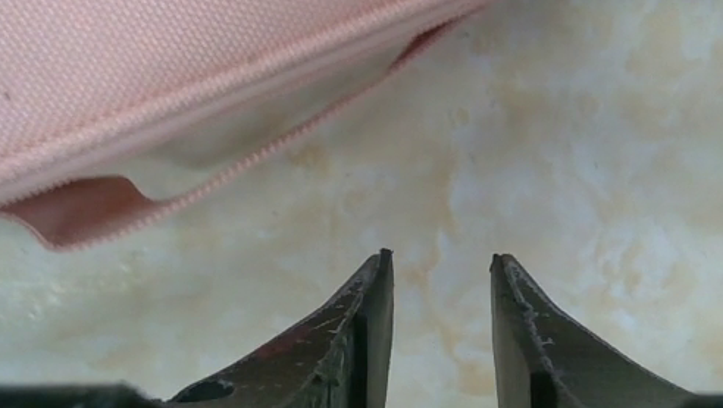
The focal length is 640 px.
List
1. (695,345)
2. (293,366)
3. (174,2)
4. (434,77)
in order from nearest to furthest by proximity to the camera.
(293,366) < (174,2) < (434,77) < (695,345)

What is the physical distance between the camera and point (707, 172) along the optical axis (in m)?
0.247

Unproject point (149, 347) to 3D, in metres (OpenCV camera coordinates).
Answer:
(-0.076, 0.052, 0.247)

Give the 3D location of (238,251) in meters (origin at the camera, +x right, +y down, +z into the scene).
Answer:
(-0.044, 0.017, 0.243)

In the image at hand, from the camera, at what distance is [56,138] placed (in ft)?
0.416

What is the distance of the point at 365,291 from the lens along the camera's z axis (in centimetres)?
11.8

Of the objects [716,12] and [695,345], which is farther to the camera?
[695,345]

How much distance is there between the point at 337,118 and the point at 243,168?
38mm

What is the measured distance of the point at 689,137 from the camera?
0.244m

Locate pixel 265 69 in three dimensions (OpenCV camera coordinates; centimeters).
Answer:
(-1.8, -2.7, 12.9)

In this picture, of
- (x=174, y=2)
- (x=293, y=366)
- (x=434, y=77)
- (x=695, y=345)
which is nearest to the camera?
(x=293, y=366)

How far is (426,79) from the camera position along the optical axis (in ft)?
0.770

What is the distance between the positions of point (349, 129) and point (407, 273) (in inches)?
2.36

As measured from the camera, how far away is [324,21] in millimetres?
128

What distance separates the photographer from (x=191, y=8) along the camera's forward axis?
0.126 m

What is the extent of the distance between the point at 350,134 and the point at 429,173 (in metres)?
0.033

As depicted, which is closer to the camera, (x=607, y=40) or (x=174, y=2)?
(x=174, y=2)

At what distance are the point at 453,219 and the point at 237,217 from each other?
0.263 feet

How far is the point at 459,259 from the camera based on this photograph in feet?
0.813

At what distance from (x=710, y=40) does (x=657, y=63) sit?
0.025 meters

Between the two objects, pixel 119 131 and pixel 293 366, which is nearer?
pixel 293 366

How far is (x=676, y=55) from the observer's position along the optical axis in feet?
0.779

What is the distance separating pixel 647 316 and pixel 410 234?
109mm
